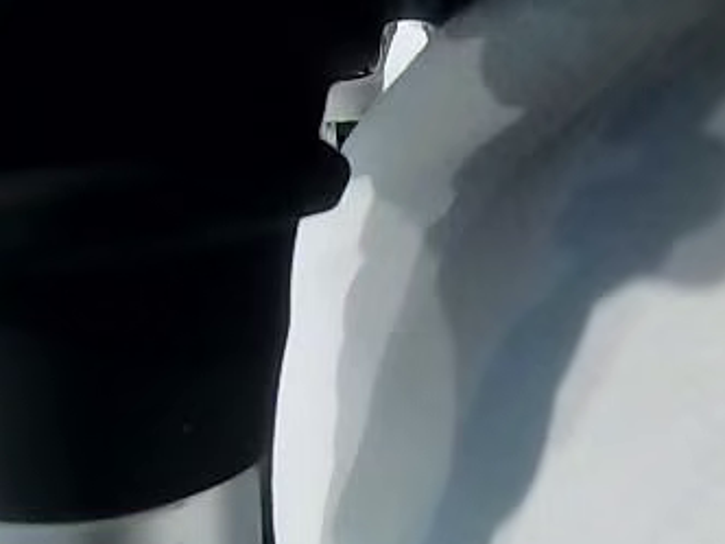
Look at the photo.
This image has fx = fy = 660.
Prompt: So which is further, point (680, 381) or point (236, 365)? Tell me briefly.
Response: The farther one is point (680, 381).

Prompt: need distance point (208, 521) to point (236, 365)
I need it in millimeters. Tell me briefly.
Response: I get 14 millimeters.

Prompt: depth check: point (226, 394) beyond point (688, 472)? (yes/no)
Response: No

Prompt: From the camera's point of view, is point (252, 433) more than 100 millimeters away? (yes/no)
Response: No

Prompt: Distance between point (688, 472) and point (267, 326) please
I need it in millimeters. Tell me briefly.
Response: Straight line: 81 millimeters.

